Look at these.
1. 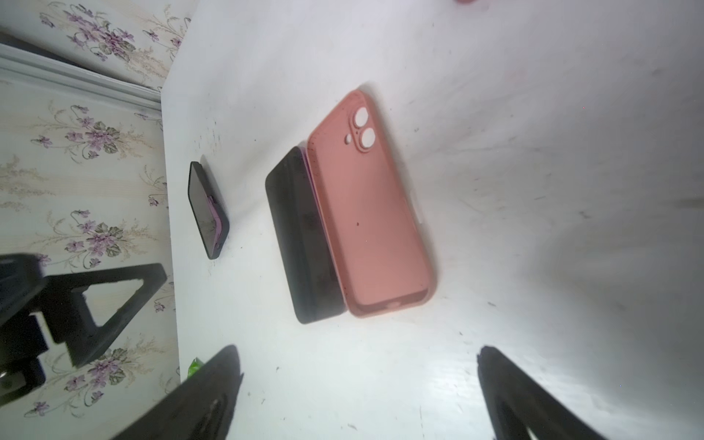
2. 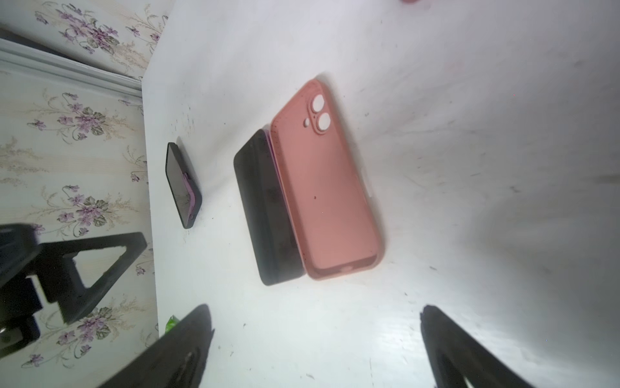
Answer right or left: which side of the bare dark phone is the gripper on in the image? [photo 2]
right
